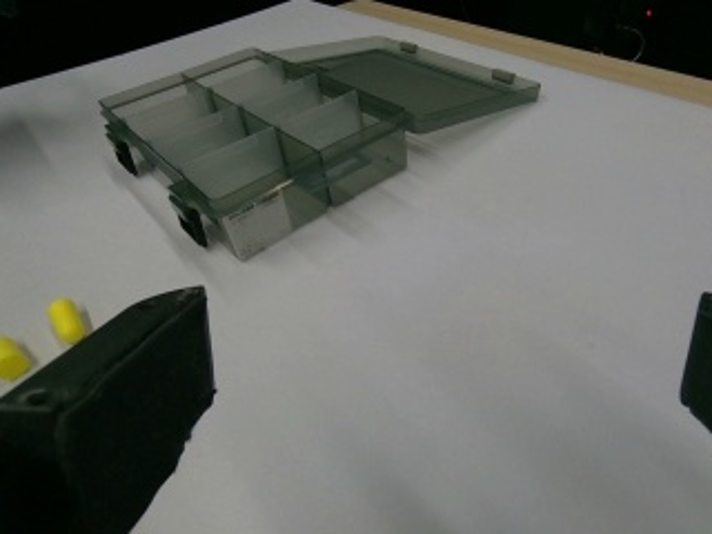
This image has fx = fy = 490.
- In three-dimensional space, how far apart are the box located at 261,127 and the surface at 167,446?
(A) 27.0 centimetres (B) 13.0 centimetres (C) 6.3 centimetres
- A
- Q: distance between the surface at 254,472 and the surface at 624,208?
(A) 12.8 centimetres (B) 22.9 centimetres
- B
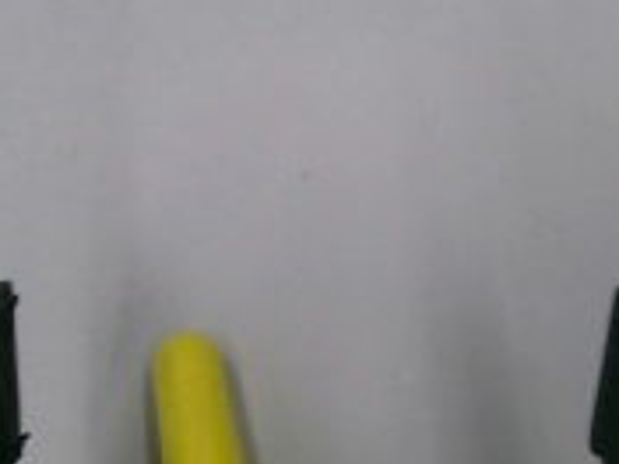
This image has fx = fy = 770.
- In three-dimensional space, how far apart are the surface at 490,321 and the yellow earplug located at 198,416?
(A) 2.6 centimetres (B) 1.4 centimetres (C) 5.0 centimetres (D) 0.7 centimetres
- C
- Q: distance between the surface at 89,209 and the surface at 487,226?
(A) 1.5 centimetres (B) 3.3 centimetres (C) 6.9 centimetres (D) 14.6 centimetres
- C
